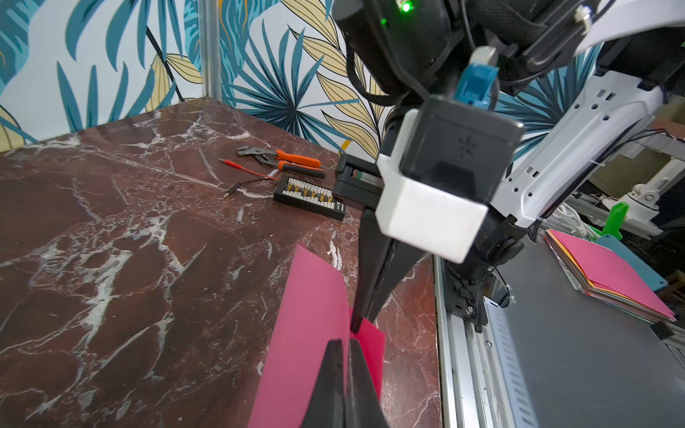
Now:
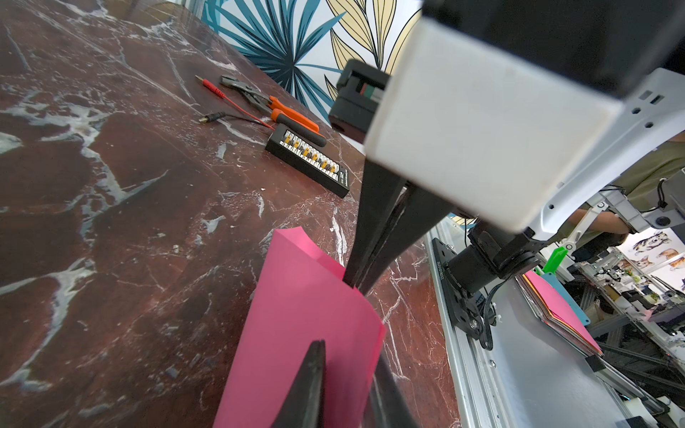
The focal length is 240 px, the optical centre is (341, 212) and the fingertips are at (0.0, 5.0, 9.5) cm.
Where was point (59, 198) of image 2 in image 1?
[152, 280]
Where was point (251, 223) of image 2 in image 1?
[263, 265]
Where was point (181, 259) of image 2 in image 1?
[218, 302]
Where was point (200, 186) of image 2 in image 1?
[227, 247]
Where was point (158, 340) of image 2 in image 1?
[208, 351]
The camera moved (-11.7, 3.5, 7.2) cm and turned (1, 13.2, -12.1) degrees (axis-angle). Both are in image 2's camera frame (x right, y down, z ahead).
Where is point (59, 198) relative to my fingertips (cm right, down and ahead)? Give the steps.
Same point in image 1: (152, 280)
Lens distortion: small, but non-square pixels can throw off triangulation
Depth ≈ 16.1 cm
Right of the camera ≈ -19.1 cm
Down from the camera ≈ -0.9 cm
From the fingertips = (right, down, depth) - fingertips = (-19.1, -0.9, 16.1) - (0.0, 5.0, 9.5) = (-19.1, -5.9, 6.6) cm
Is that point where the fingertips would close? no
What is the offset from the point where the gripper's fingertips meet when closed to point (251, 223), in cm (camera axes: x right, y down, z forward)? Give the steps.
Same point in image 1: (263, 265)
Lens distortion: small
Corrected for the turn = (263, 265) rotated by (-1, -13.2, 12.1) degrees = (184, 250)
Shift in x = 184 - 251 = -67 px
Pixels from centre = 184 - 341 = -157 px
Depth = (focal length × move right - pixels from centre × move ahead) / shift = (240 × (-11.7) - (-157) × 7.2) / (-67) = (-2808 - (-1130.4)) / (-67) = -1677.6 / (-67) = 25.0 cm
Right of the camera = (x - centre x) × depth / focal length = (251 - 341) × 25.0 / 240 = -9.4 cm
Down from the camera = (y - centre y) × depth / focal length = (223 - 212) × 25.0 / 240 = 1.1 cm
From the fingertips = (right, down, depth) - fingertips = (-9.4, 1.1, 25.0) - (0.0, 5.0, 9.5) = (-9.4, -3.9, 15.5) cm
Is that point where the fingertips would close? no
